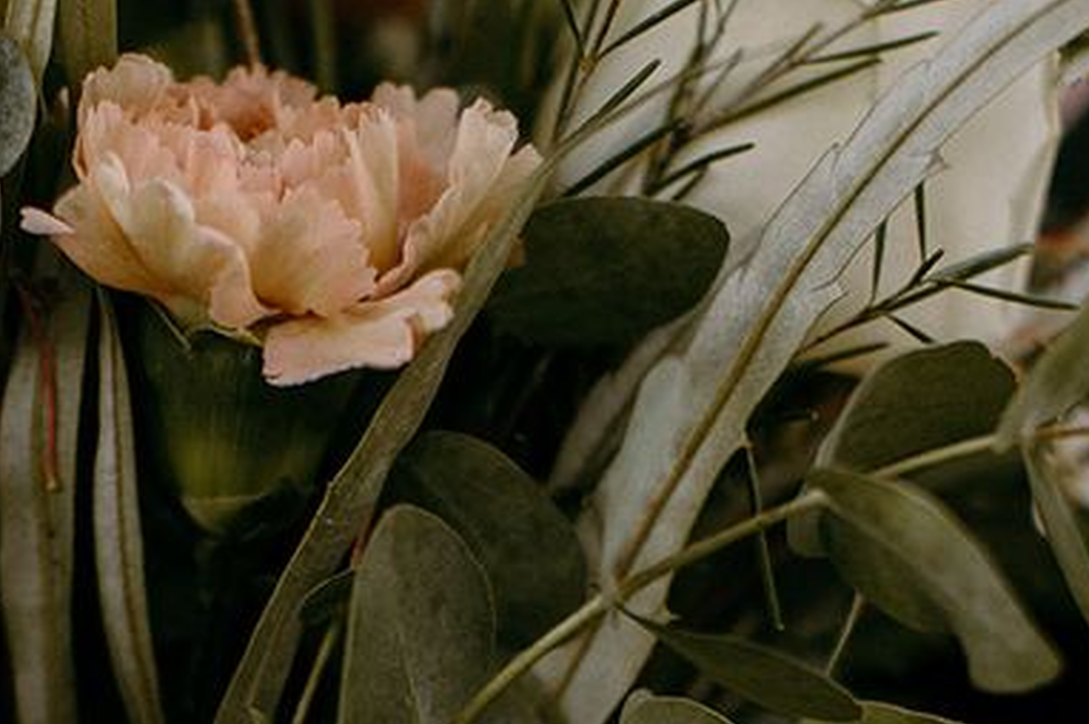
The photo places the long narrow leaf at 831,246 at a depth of 15 inches.
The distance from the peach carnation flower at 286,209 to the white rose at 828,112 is 4 inches.
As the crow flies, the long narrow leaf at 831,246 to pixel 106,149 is 4 inches.
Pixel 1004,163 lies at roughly 17 inches from the camera.
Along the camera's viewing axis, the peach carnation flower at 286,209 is 14 inches out.
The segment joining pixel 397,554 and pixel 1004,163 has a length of 4 inches.
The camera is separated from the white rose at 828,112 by 17 inches.
